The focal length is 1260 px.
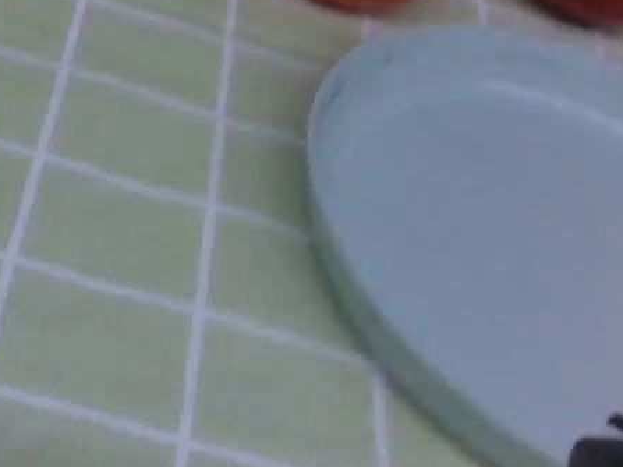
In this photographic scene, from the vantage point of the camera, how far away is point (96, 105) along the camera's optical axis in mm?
348

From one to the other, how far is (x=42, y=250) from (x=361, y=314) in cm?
8.0

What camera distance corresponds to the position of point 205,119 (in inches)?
14.25

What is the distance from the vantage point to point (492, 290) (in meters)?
0.354

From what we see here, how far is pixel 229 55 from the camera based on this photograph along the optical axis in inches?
15.41

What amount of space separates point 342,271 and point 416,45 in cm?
11.1

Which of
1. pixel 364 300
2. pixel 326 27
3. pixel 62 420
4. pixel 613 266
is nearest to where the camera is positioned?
pixel 62 420

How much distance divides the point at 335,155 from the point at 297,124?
0.019 m

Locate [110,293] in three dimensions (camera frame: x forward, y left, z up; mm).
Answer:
(299, 48, -14)

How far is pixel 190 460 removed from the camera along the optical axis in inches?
10.76

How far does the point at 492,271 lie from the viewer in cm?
36.0

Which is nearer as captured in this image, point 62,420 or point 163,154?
point 62,420

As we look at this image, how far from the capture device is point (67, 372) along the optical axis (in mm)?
277

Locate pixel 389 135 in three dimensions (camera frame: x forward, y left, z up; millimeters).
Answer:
(384, -23, 29)

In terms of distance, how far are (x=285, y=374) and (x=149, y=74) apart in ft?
0.364

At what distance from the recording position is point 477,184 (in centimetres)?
38.4

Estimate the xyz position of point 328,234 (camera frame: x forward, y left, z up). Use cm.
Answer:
(32.5, -0.4, 0.0)

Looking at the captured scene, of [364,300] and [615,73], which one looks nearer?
[364,300]

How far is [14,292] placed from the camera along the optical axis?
0.941 ft

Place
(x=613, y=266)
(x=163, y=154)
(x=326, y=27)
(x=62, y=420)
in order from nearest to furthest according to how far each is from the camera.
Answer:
1. (x=62, y=420)
2. (x=163, y=154)
3. (x=613, y=266)
4. (x=326, y=27)

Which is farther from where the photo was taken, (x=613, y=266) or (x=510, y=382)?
(x=613, y=266)

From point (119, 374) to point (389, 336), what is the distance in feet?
0.223

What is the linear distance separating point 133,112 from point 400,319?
0.328ft
